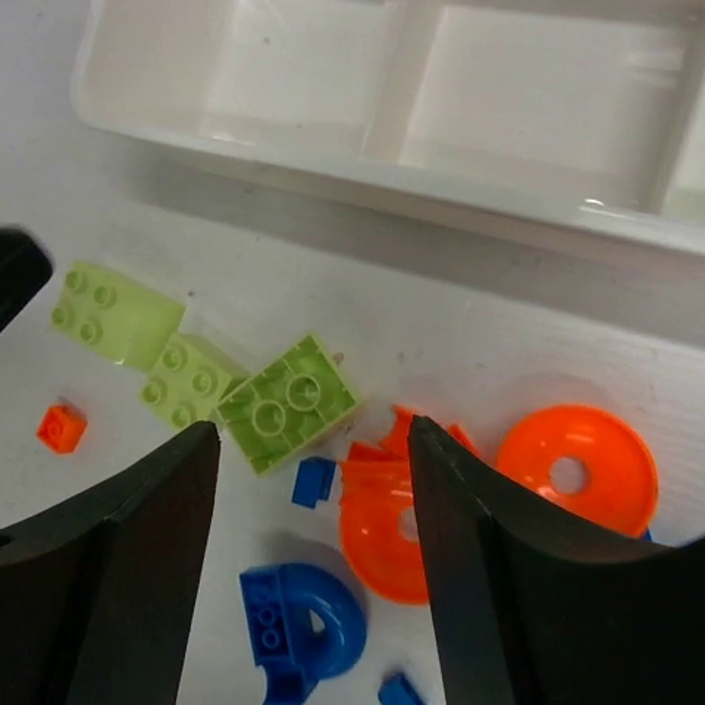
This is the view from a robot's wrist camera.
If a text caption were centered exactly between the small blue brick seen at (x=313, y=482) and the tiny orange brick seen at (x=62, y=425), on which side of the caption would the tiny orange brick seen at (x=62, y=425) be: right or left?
Left
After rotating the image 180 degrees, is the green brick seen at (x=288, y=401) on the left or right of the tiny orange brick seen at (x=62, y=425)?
Left
